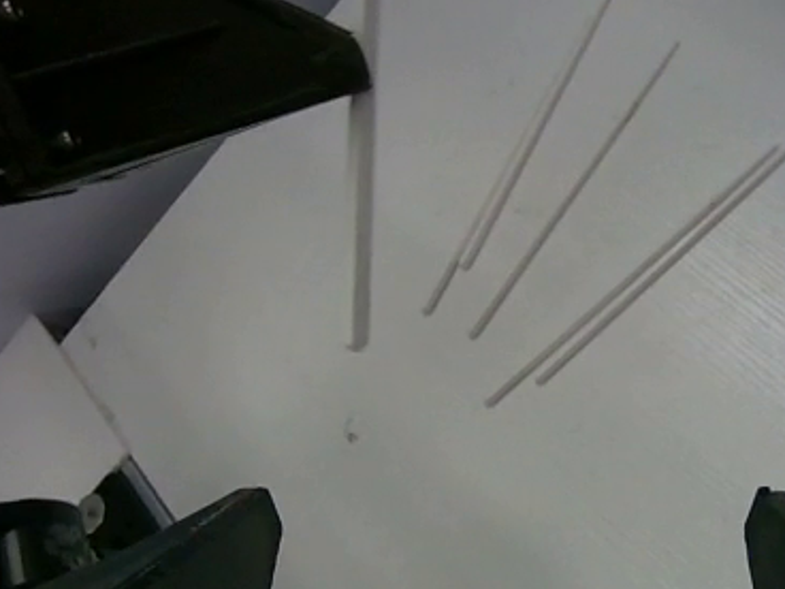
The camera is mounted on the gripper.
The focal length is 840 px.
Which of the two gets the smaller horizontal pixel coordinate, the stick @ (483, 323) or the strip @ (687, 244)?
the stick

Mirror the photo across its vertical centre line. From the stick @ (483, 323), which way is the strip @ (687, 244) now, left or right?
left

